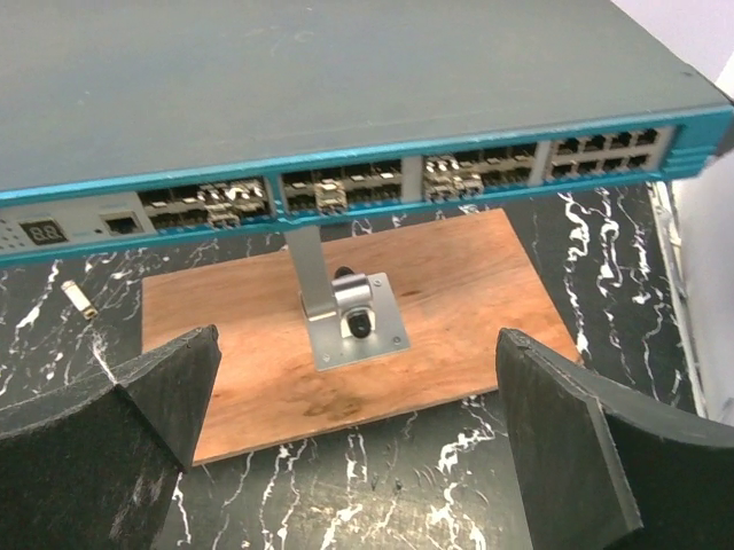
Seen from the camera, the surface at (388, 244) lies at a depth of 0.59 m.
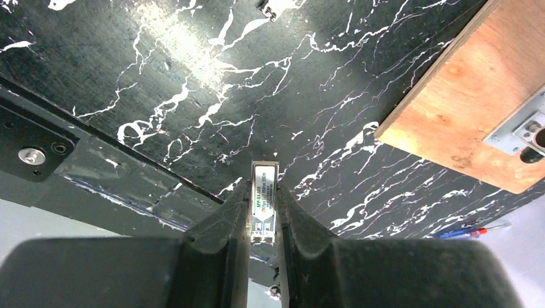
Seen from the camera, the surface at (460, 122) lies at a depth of 0.36 m.
